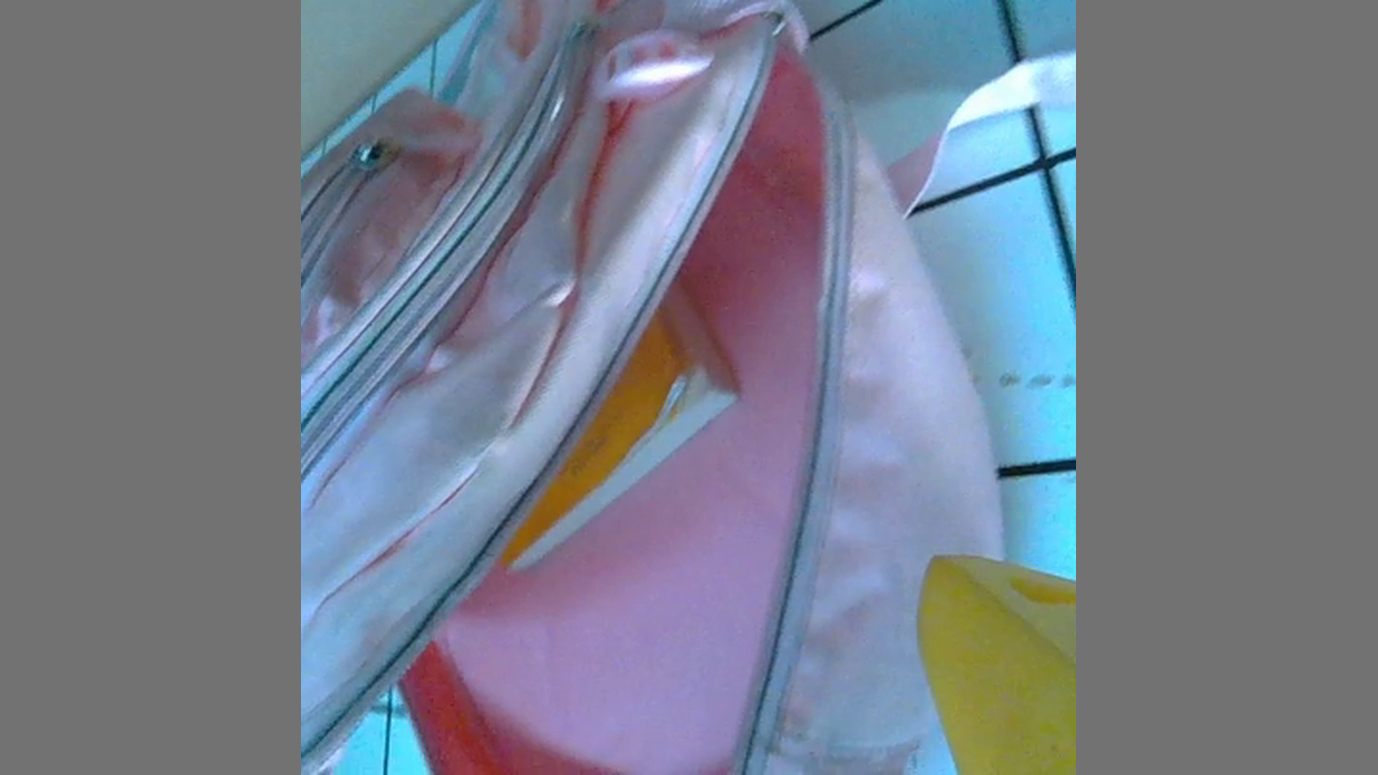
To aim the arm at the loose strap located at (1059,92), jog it 6 inches right and 1 inch up.
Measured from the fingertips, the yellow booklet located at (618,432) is 8 inches away.
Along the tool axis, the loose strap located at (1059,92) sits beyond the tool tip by 8 inches.
